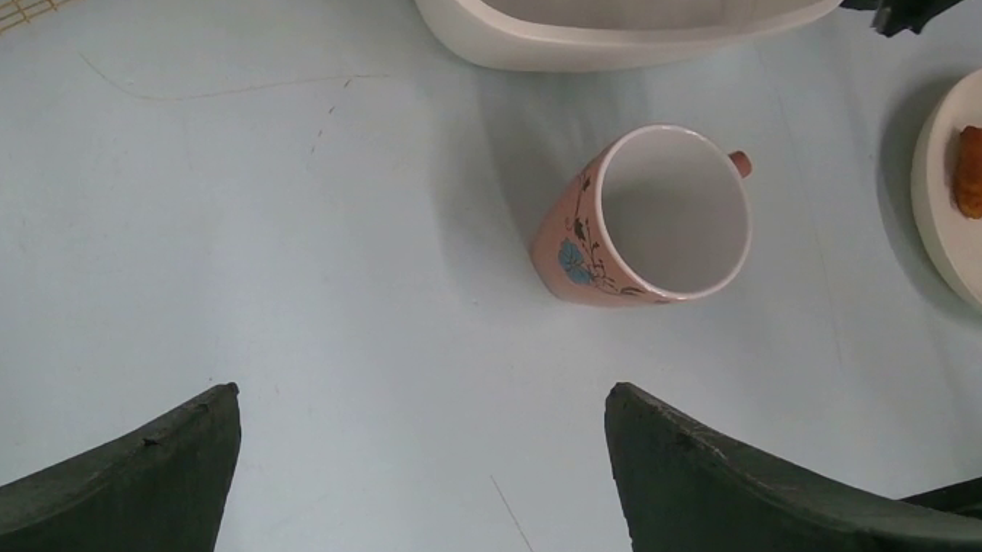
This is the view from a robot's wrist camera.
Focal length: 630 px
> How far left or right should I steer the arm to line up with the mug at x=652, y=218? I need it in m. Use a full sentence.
The off-center distance of the mug at x=652, y=218 from the gripper centerline is 0.125 m to the right.
